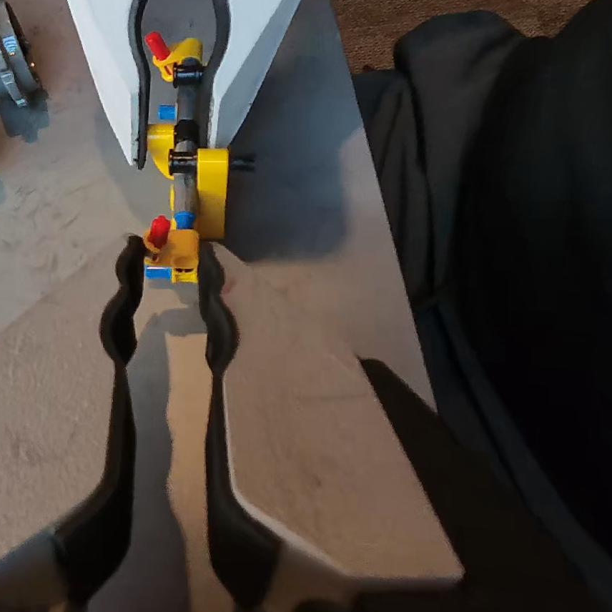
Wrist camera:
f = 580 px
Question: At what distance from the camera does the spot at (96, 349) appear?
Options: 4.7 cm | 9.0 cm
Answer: 9.0 cm

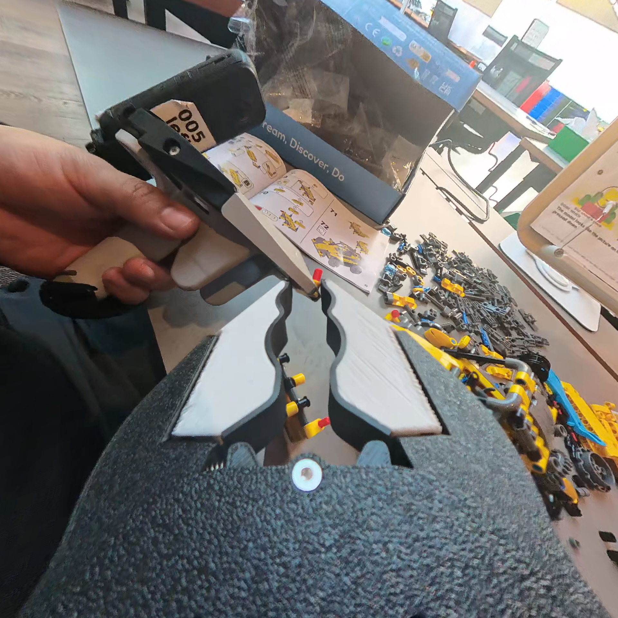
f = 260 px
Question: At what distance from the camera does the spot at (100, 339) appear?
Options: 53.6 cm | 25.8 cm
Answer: 25.8 cm

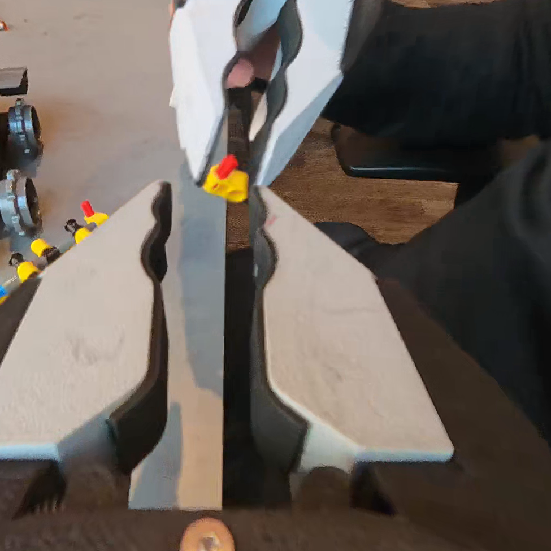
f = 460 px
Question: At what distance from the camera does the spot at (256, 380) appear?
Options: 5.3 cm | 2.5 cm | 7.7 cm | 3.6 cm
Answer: 7.7 cm

